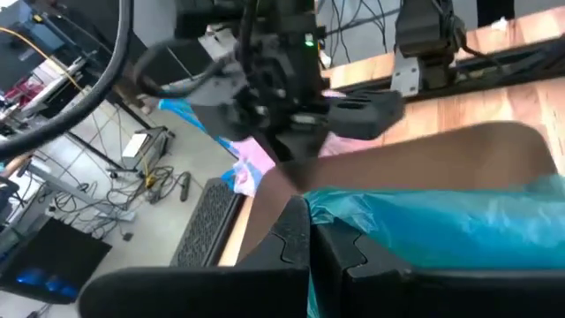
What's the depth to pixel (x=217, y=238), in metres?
Roughly 0.56 meters.

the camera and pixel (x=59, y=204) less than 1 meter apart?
No.

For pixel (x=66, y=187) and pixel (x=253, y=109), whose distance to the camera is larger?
Pixel (x=66, y=187).

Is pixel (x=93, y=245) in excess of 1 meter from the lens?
Yes.

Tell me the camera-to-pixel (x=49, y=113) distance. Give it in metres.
Roughly 2.30 meters.

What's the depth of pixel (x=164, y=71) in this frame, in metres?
Roughly 3.53 meters.

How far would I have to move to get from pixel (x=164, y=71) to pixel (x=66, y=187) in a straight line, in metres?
Roughly 1.88 meters.

